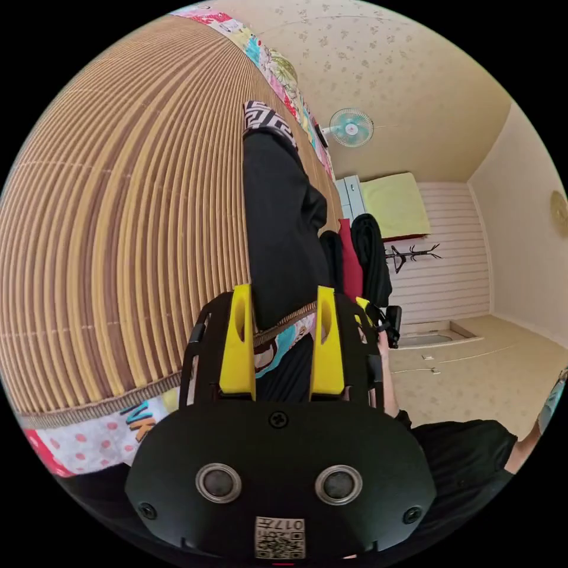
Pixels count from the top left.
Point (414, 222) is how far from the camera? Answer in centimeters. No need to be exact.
177 centimeters
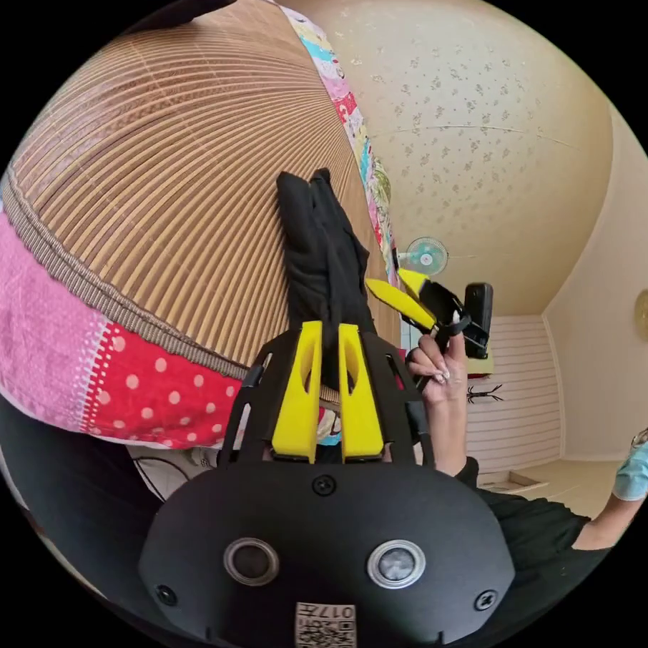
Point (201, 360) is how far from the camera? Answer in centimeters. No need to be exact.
12 centimeters
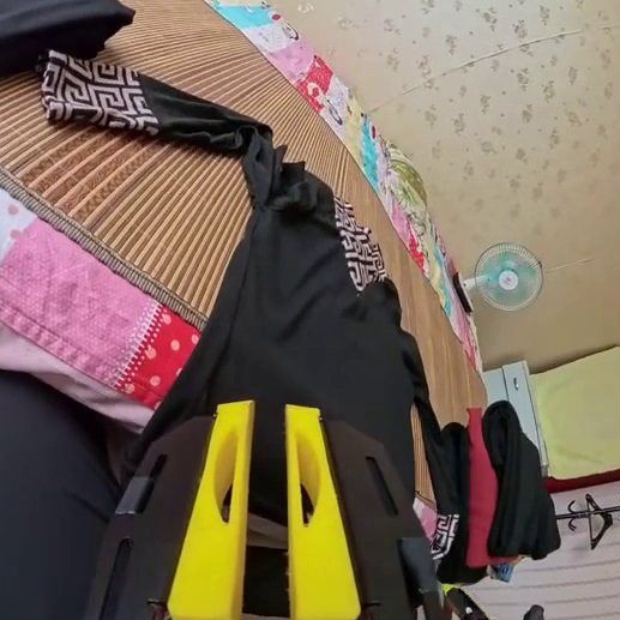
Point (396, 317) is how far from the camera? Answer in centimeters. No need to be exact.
71 centimeters
